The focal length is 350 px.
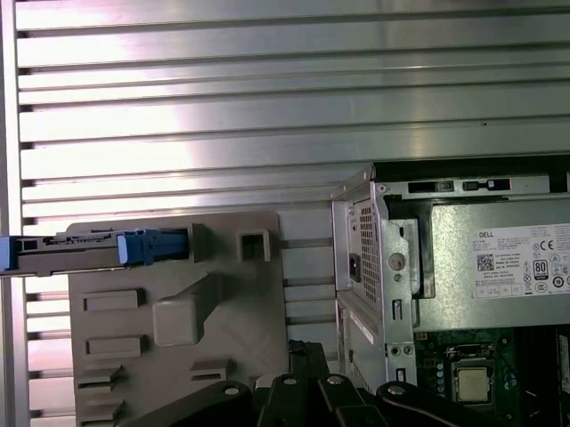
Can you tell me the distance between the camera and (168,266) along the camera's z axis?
359 millimetres

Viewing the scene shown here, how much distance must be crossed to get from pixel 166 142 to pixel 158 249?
0.511 feet

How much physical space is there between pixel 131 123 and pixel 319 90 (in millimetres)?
202

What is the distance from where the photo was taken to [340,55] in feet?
1.236

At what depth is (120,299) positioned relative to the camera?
1.144 feet

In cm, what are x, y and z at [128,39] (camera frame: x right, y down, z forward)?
(-16.8, -19.1, 37.3)

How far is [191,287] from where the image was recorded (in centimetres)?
27.0

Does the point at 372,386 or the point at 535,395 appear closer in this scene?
the point at 372,386

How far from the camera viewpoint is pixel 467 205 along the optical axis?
0.694ft

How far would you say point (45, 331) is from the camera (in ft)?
1.185

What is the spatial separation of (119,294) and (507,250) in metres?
0.334

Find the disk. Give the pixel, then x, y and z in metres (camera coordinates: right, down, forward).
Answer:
(88,250), at (-0.118, 0.020, 0.210)

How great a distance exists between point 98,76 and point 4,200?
163 millimetres

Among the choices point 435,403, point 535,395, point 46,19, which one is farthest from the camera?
point 46,19

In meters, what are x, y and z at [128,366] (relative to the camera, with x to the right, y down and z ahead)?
(-0.159, 0.151, 0.354)

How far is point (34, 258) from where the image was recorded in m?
0.211

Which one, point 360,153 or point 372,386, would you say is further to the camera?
point 360,153

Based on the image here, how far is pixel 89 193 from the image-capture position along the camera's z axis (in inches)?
14.45
